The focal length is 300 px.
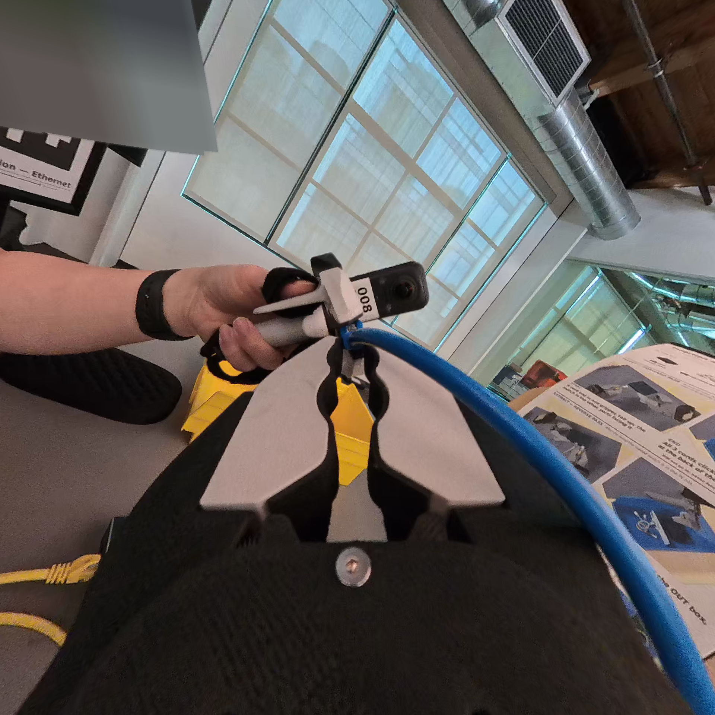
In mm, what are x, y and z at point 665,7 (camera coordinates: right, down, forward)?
(1946, -2215, 1897)

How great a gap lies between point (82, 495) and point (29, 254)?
22.3 centimetres

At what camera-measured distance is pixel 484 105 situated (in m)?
2.68

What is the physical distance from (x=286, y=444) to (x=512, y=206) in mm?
3939

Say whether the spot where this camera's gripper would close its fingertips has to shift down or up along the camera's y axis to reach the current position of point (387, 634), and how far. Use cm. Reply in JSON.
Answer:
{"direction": "down", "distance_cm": 4.6}

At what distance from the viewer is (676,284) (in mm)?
2988

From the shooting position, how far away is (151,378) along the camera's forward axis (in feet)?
1.44

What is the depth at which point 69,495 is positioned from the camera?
0.28 m

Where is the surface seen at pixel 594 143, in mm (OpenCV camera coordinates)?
(1819, -1642, 2306)

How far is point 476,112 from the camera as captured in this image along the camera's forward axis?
2.73 metres

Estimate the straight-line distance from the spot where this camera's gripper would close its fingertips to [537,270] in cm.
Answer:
378.7

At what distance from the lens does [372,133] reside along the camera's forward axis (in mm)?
2594

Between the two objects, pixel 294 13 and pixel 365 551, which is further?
pixel 294 13

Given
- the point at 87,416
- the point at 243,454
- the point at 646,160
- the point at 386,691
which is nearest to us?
the point at 386,691

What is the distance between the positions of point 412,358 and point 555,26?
2872mm

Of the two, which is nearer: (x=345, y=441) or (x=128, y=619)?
(x=128, y=619)

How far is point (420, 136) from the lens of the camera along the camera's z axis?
270.5 cm

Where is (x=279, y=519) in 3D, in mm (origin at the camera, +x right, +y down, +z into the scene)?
(-16, 33, 60)

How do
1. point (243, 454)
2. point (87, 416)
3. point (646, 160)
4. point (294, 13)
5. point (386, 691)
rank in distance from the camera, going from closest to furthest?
point (386, 691), point (243, 454), point (87, 416), point (294, 13), point (646, 160)

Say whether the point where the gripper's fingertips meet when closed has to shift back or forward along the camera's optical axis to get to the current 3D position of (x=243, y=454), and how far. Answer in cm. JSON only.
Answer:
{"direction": "back", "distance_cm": 7.0}

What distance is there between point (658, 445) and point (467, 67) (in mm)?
3335

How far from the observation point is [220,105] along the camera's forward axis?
222.0 centimetres

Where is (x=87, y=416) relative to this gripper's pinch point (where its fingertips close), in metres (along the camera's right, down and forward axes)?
(-0.316, 0.076, 0.207)

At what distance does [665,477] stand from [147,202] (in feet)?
10.12

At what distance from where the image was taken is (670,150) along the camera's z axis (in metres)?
2.66

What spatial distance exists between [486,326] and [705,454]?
3401 millimetres

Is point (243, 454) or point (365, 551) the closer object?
point (365, 551)
